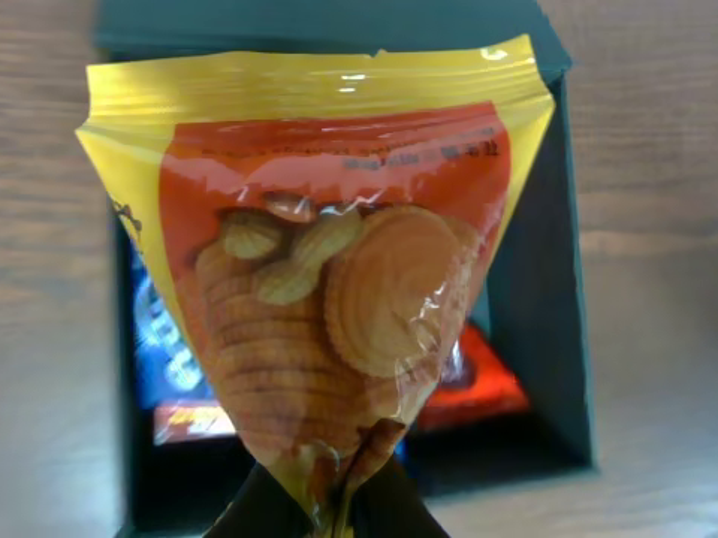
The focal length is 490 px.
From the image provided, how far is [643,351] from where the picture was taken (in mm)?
325

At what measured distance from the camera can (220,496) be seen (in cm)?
18.5

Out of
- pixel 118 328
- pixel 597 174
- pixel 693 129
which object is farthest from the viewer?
pixel 693 129

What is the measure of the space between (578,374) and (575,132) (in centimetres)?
17.2

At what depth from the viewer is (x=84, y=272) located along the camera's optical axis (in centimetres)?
23.0

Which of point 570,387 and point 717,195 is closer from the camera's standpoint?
point 570,387

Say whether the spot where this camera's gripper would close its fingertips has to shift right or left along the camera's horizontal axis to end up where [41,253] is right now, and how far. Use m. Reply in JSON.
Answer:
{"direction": "left", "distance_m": 0.147}

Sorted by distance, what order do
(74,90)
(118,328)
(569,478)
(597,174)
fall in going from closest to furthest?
(118,328) < (569,478) < (74,90) < (597,174)

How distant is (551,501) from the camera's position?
0.978 ft

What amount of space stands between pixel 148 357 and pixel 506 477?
0.506ft

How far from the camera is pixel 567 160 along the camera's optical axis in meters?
0.223

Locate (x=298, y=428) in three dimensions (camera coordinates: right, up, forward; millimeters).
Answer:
(-8, -22, 65)

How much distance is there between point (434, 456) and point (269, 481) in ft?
0.582

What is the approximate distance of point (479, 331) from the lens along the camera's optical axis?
0.937 ft

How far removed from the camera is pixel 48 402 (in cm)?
22.2

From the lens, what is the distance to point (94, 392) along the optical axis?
229 millimetres

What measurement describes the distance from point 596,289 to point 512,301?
0.083 m

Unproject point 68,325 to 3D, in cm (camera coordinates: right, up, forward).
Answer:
(-14.2, -2.7, 22.7)

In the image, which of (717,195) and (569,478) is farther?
(717,195)

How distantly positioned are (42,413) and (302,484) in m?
0.217

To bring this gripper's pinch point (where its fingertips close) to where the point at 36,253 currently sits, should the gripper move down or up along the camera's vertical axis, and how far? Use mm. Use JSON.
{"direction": "up", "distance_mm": 42}

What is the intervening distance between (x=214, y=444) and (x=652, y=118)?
13.44 inches

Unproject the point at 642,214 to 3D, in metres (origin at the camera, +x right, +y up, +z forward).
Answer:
(0.186, 0.036, 0.331)

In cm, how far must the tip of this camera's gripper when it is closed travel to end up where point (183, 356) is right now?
9.4

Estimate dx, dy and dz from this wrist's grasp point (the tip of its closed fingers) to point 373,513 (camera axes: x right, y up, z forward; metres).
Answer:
(0.009, 0.004, -0.035)

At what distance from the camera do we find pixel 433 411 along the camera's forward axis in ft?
0.792

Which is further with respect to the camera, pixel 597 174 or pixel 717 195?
pixel 717 195
